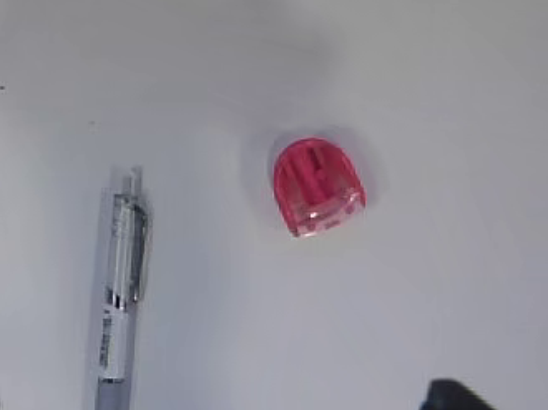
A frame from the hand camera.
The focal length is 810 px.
Query: Would reaching the pen at (128,234) require the gripper fingertips to move farther than 500 mm in a straight line? (yes/no)
Result: No
Query: To back the gripper away from the red sharpener at (319,193) along the image's horizontal axis, should it move left or right?
Result: left
